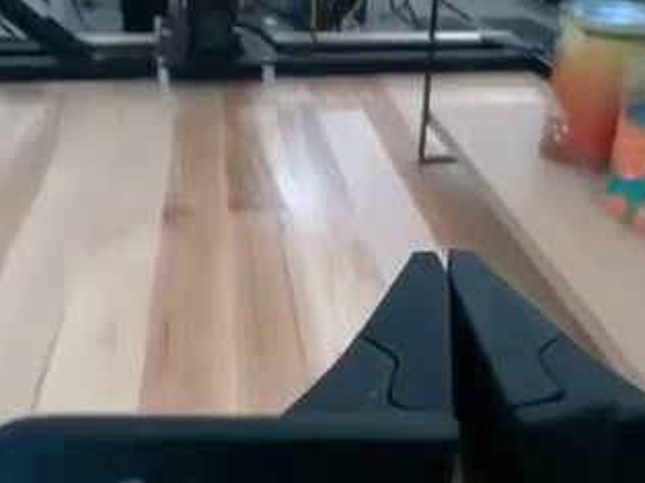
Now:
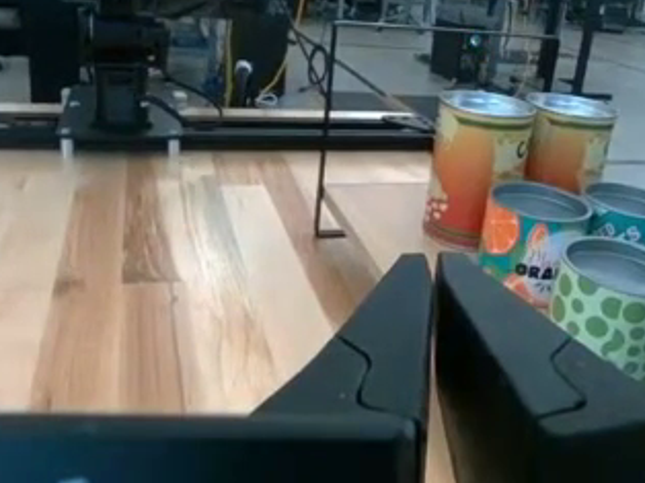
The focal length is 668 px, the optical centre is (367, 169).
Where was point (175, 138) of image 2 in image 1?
[269, 64]
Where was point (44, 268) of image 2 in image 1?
[151, 197]
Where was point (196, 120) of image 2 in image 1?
[289, 45]
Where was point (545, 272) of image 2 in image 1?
out of view
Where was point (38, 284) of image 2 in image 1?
[147, 213]
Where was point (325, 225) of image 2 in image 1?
[431, 150]
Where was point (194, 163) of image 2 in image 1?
[290, 89]
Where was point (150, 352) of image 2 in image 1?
[263, 281]
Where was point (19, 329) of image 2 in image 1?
[133, 258]
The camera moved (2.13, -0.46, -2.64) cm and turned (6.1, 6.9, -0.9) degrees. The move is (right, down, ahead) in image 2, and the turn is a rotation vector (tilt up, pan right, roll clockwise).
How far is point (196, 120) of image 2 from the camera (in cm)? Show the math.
In image 1: (289, 45)
Lens distortion: small
Corrected for the turn = (289, 45) rotated by (-6.1, -6.9, 0.9) degrees = (209, 114)
Parallax in x = 209 - 196 = 13 px
Pixels from centre = 209 - 367 = -158 px
Depth = (focal length * move right - pixels from centre * move ahead) / parallax = (668 * 2.13 - (-158) * (-2.64)) / 13 = (1422.84 - 417.12) / 13 = 1005.72 / 13 = 77.4 cm
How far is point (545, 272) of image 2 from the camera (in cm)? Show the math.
In image 1: out of view, so can't triangulate
Estimated depth ~ 39.1 cm
